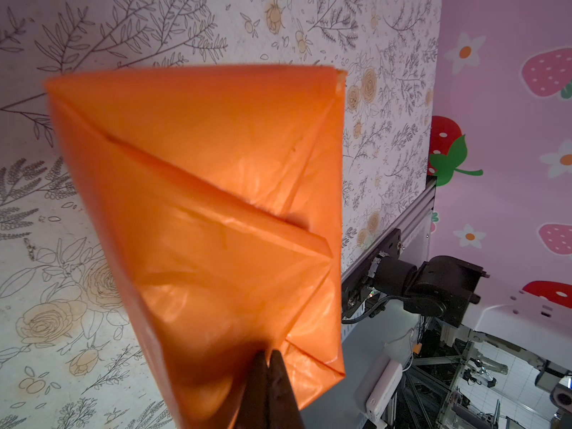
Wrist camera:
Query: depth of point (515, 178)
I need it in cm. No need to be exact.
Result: 51 centimetres.
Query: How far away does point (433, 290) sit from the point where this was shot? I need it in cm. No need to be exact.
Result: 35 centimetres.
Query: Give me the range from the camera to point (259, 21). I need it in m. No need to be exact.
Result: 0.20 metres.
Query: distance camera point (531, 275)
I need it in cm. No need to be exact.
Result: 55 centimetres.
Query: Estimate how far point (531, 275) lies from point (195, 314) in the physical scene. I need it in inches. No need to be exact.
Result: 29 inches.
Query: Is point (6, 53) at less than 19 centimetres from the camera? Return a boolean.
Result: True
